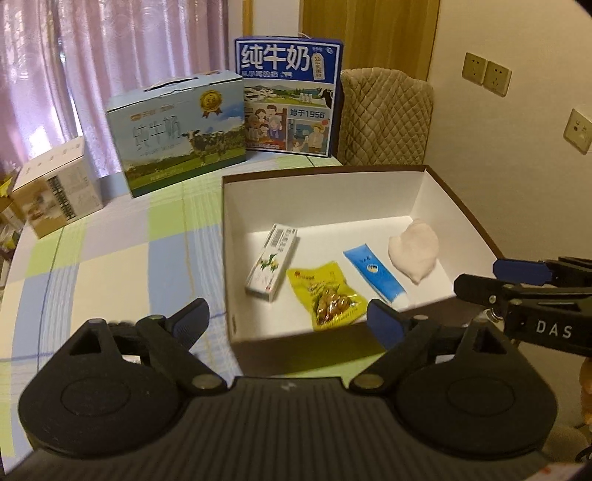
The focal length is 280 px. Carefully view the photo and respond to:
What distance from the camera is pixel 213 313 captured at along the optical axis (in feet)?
1.171

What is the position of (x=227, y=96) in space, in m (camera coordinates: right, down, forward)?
(-0.121, -0.277, 0.493)

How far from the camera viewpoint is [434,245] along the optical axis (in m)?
0.382

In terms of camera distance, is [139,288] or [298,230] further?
[298,230]

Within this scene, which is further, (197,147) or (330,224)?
(197,147)

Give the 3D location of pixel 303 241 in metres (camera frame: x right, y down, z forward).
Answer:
(0.024, 0.010, 0.451)

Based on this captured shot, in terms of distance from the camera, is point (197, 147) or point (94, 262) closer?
point (94, 262)

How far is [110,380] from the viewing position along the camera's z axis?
0.168ft

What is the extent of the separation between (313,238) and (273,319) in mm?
162

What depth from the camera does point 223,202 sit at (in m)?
0.340

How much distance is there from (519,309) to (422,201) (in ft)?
1.259

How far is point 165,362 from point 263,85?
1.953 ft

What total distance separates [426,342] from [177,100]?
52.9cm

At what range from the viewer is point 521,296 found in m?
0.114

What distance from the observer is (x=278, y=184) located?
404 mm

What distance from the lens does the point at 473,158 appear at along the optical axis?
73.1 cm

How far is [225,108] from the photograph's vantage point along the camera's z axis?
508mm
